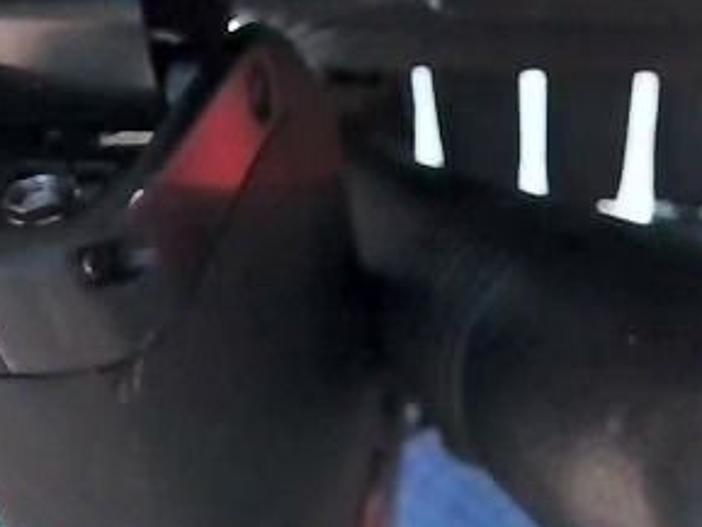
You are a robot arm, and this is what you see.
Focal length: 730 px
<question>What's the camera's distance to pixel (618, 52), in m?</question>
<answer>around 0.067 meters</answer>
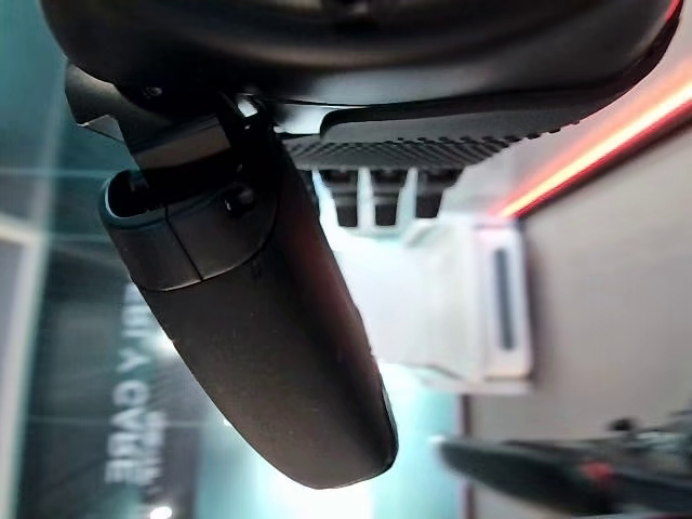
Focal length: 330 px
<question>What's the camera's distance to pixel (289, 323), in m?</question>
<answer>around 0.064 meters</answer>
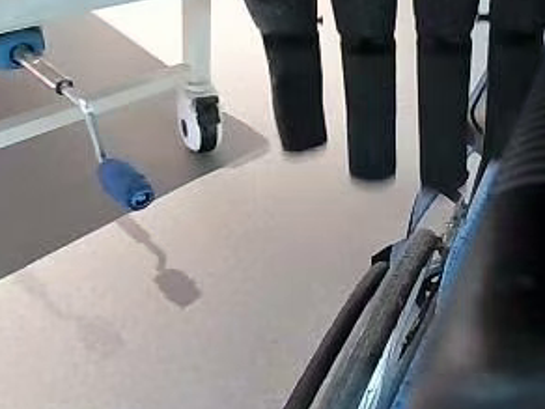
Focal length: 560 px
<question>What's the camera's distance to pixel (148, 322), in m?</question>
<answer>around 0.787 meters</answer>
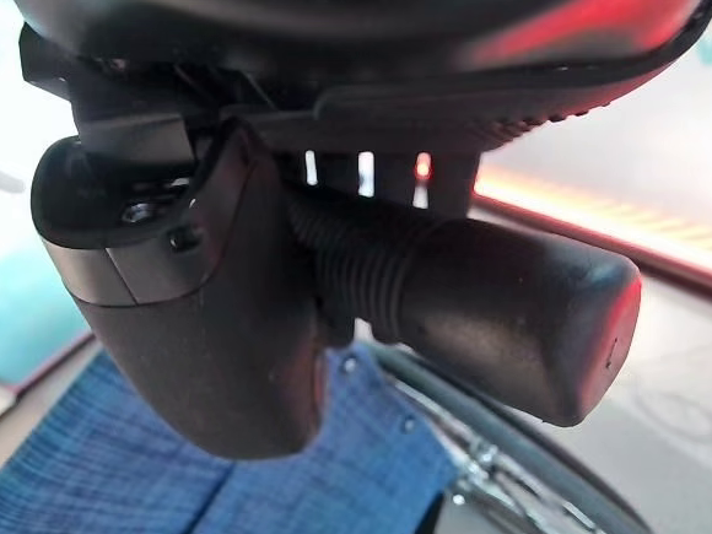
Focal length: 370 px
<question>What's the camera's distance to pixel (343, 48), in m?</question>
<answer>around 0.049 meters</answer>
